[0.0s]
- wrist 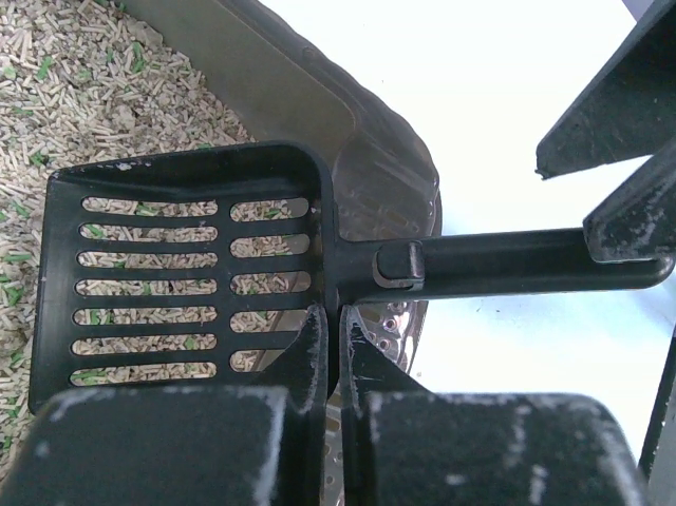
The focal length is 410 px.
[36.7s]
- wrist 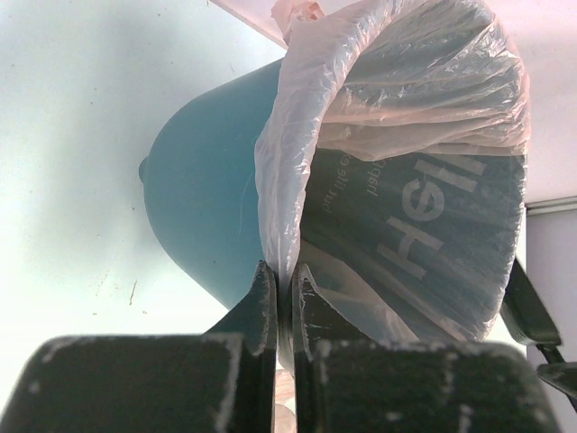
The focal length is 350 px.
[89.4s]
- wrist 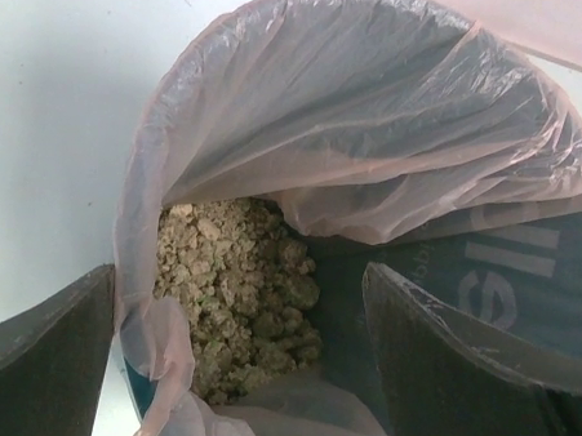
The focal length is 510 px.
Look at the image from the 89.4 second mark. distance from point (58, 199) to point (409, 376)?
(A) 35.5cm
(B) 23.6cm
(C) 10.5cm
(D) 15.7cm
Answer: A
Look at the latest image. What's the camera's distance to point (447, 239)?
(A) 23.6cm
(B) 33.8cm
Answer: A
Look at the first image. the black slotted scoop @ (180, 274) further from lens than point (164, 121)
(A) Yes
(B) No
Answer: B
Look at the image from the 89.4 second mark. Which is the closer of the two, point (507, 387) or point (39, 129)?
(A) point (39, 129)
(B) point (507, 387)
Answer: B
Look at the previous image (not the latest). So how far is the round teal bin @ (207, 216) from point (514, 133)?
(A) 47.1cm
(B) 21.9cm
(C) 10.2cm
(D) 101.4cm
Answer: B
